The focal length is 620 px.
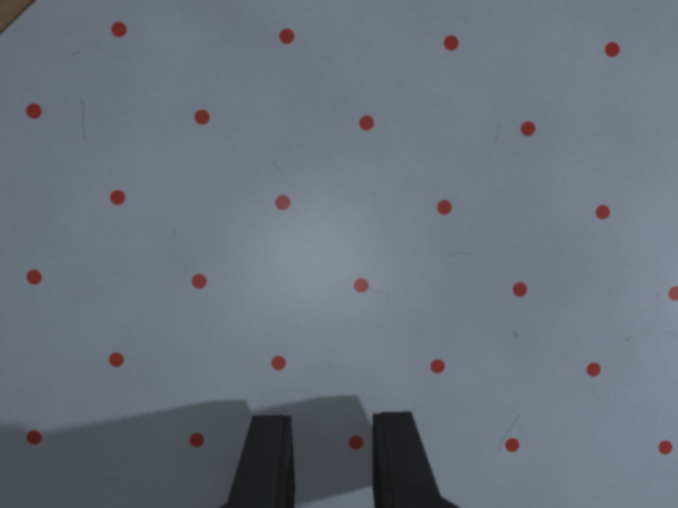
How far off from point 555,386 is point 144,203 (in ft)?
0.318

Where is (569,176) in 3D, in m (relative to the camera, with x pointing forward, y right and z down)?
(0.133, 0.049, -0.017)

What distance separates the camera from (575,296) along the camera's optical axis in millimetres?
135

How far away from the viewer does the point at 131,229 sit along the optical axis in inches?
5.08

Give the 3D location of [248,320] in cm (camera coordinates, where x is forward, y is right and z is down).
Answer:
(13.2, -1.9, 1.4)

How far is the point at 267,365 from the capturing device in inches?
5.21

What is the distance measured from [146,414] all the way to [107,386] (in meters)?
0.010

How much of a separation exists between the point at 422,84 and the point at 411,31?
11mm

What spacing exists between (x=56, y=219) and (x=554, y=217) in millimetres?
106

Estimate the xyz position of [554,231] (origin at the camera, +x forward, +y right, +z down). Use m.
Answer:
(0.134, 0.046, -0.005)

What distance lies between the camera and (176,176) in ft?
0.423

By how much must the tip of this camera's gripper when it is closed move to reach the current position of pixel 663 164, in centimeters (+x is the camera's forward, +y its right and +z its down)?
(0.4, 7.1, -6.1)

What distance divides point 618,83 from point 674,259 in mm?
40

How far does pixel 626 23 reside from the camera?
0.432ft

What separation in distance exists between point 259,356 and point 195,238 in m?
0.028

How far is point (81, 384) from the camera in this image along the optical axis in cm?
13.1

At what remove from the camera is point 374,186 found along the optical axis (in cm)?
13.1

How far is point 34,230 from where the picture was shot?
12.8 cm

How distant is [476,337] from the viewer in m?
0.134
